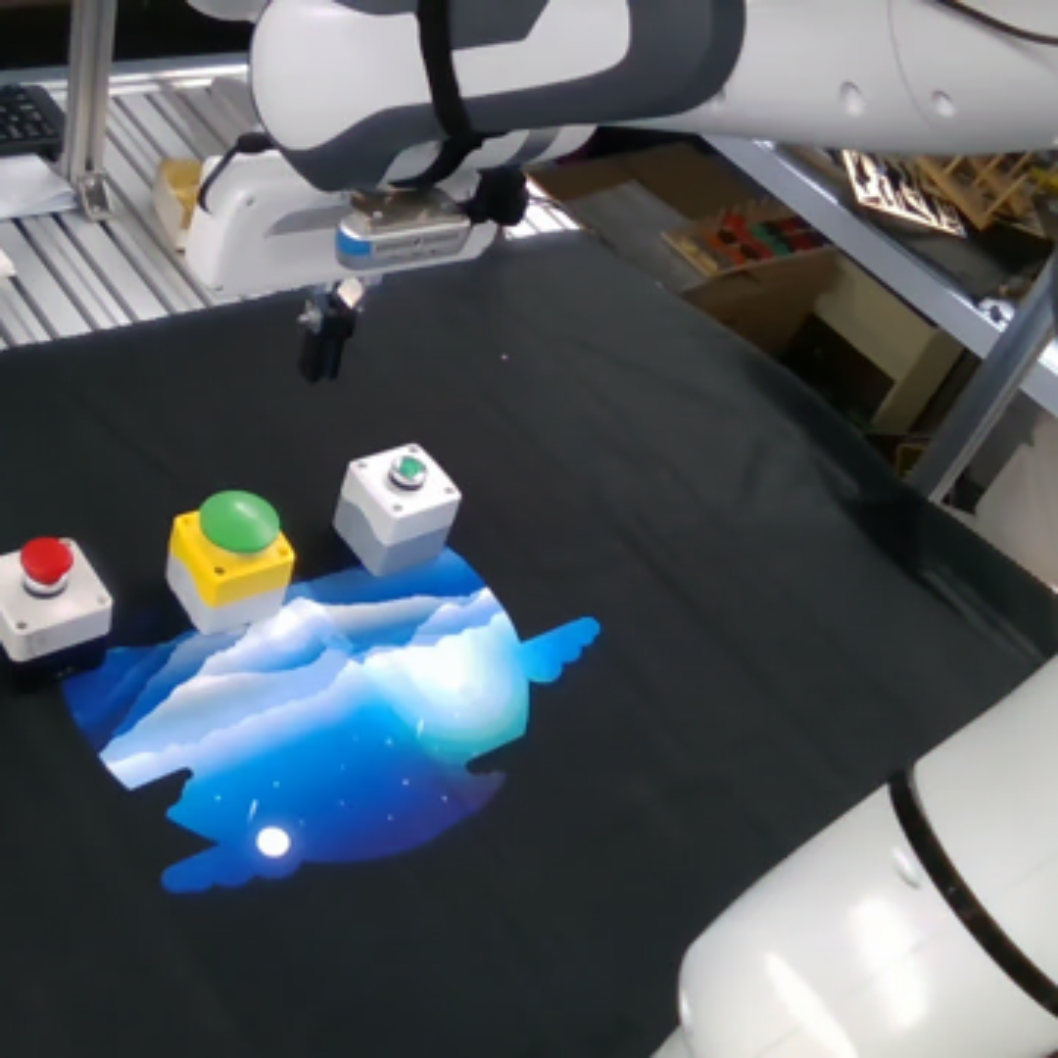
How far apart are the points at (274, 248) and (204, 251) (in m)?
0.040
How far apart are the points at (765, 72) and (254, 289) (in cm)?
38.3
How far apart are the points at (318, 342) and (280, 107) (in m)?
0.271
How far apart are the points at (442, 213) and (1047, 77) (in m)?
0.457
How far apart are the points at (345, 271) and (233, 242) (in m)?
0.086
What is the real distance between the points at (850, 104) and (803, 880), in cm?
28.5
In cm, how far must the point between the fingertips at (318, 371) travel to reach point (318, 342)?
3.5
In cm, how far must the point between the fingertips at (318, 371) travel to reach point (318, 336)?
3.8
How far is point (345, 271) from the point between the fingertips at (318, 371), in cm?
9.7
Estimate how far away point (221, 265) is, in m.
0.741
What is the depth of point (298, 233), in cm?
75.9
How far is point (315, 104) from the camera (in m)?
0.568
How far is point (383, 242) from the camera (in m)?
0.797
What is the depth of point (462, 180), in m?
0.782
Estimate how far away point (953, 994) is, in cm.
46.4
